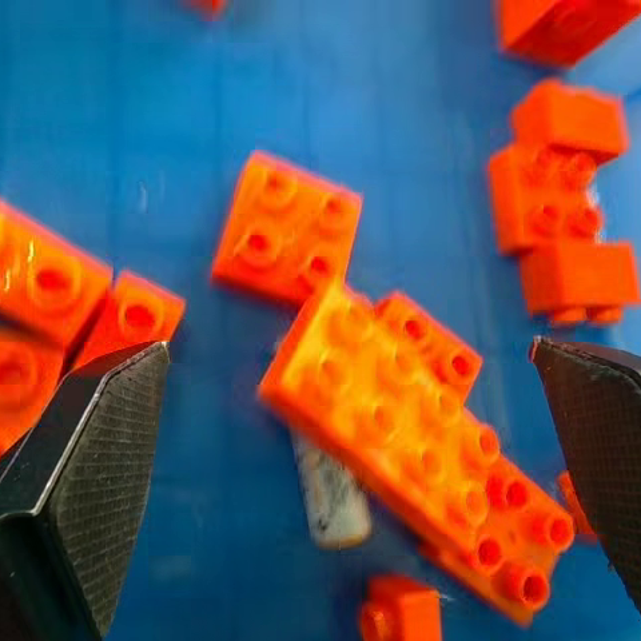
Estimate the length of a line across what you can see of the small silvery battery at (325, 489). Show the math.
Actual size ≈ 1.3 cm
Edges: (303, 494), (357, 484)
Size in the image = sqrt((357 - 303)^2 + (494 - 484)^2) = 55 px
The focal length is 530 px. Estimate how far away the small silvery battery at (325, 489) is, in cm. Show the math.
Depth = focal length * actual size / size in the image = 530 * 1.3 / 55 = 12.5 cm
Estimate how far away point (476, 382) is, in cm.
16.1
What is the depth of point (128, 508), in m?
0.080
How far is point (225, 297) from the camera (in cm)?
13.8
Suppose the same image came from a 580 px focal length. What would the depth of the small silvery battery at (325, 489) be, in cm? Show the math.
Depth = focal length * actual size / size in the image = 580 * 1.3 / 55 = 13.7 cm
